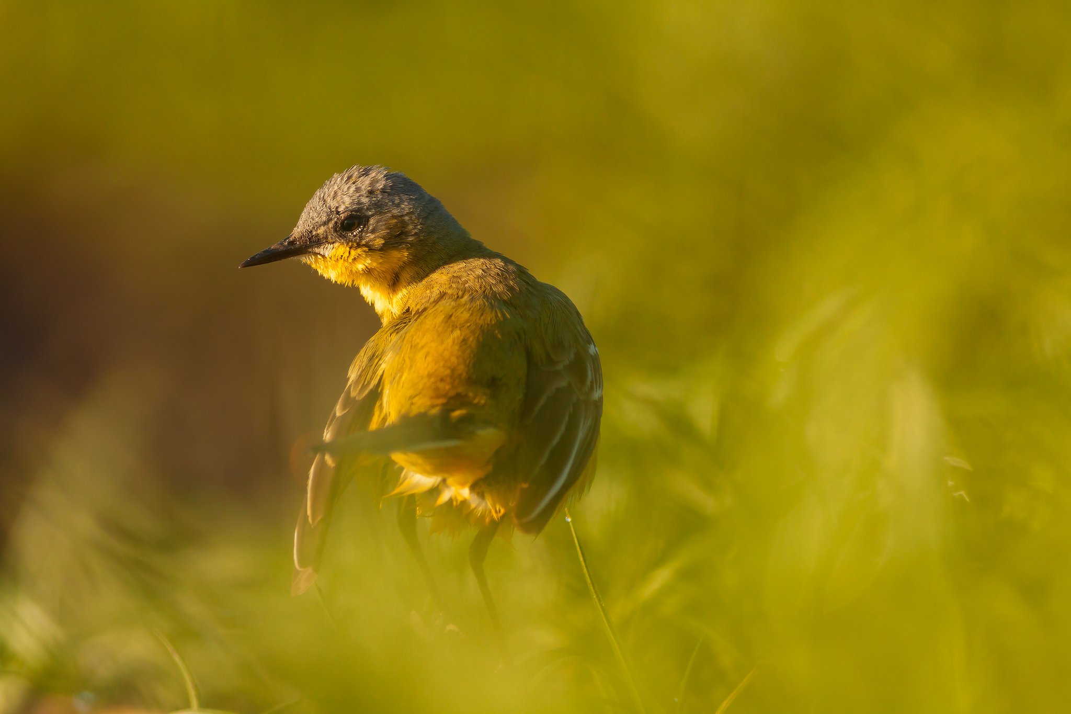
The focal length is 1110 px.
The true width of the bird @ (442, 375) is 4.5 cm.
